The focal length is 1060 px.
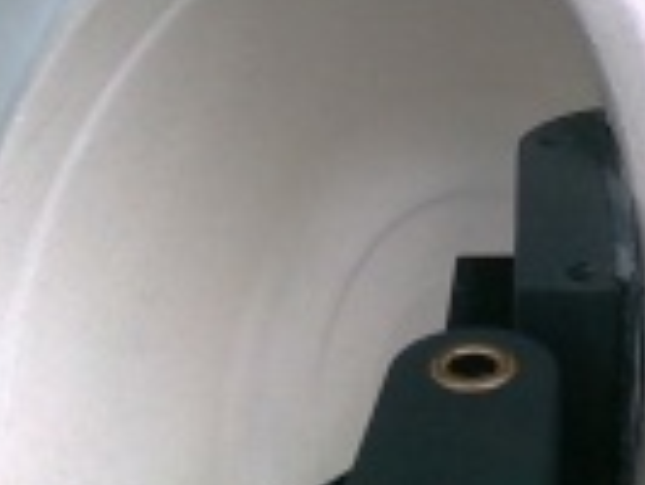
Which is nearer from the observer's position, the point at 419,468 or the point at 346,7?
the point at 419,468

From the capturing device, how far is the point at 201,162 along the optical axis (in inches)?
7.56

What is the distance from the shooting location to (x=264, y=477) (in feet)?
0.657

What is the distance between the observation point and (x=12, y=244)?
0.606ft

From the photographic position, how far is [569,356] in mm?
77

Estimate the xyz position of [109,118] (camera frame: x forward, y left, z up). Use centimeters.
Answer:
(18.6, 3.4, 2.1)

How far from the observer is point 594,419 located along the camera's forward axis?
7.7 centimetres

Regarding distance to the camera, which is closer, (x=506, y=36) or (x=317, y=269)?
(x=506, y=36)

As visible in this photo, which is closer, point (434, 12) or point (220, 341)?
point (434, 12)

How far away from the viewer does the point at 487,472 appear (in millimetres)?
63

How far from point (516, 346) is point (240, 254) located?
0.128 meters

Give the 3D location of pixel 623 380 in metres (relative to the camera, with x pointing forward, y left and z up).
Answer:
(0.077, -0.022, -0.010)

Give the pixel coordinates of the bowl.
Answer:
[278, 249]

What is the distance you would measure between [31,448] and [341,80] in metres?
0.078

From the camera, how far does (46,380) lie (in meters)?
0.187

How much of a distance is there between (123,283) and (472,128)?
0.065m

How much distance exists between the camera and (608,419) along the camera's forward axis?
0.077 meters

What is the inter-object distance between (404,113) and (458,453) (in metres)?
0.132
